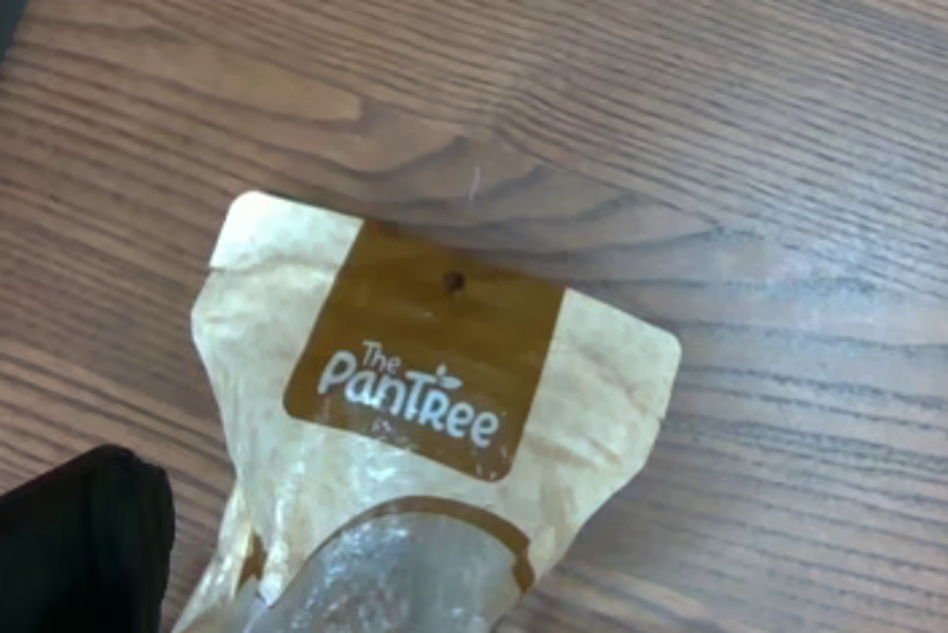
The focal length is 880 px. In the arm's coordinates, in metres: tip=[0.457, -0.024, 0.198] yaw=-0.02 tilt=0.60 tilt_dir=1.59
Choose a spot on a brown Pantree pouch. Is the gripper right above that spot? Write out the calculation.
Brown Pantree pouch: at (443, 391)
Where the gripper would land: (585, 384)
Error right in the picture ≈ -0.040 m
Error up in the picture ≈ -0.001 m
Picture right, in the arm's axes = (cos(yaw), sin(yaw)) = (cos(-0.02), sin(-0.02)) = (1.000, -0.020)
Picture up, in the arm's axes = (-sin(yaw), cos(yaw)) = (0.020, 1.000)
Move = error right × picture right + error up × picture up = -0.040 × (1.000, -0.020) + (-0.001) × (0.020, 1.000) = (-0.040, 0.000) m
Target = tip + move = (0.457, -0.024) + (-0.040, 0.000) = (0.417, -0.024) m
Distance to move = √((-0.040)² + 0.000²) = 0.040 m
Lined up (within 0.02 m)? 0.040 ≥ 0.02, so no
